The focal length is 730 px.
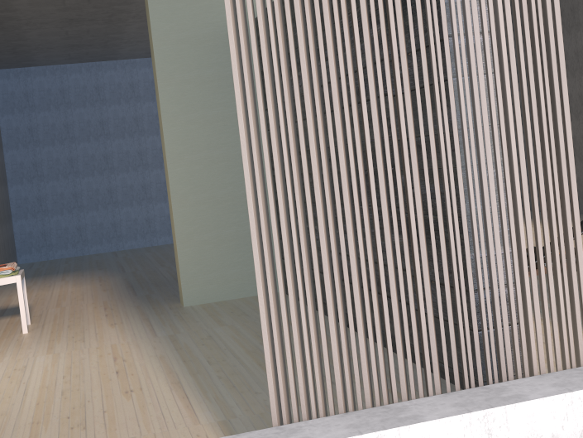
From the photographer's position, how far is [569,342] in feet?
8.17

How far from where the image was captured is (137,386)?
3654 mm

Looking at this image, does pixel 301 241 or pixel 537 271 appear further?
pixel 537 271

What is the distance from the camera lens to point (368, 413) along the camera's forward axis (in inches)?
87.2

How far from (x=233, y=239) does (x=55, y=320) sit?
5.01ft

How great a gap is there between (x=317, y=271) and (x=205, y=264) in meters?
3.57

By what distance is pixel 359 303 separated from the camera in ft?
7.40

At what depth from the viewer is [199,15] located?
559 cm

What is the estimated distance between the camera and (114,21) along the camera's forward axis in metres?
7.93

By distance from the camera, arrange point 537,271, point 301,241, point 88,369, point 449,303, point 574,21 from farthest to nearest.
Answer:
point 574,21 > point 537,271 > point 88,369 > point 449,303 > point 301,241

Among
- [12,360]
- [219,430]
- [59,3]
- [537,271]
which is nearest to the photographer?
[219,430]

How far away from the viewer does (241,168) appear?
18.8 feet

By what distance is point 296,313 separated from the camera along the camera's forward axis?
2218 mm

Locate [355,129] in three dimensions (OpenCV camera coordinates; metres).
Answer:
(0.19, -0.27, 2.23)

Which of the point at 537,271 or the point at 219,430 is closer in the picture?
the point at 219,430

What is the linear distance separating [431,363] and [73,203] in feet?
26.3

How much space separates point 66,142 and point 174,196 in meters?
5.38

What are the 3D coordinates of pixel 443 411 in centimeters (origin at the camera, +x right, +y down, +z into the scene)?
(44, 56, 218)

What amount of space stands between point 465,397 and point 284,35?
122 cm

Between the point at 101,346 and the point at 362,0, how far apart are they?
3141 mm

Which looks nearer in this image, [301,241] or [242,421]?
[301,241]

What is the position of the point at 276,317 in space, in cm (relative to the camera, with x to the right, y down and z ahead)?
(-5, 29, 220)

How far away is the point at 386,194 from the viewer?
2.29 metres
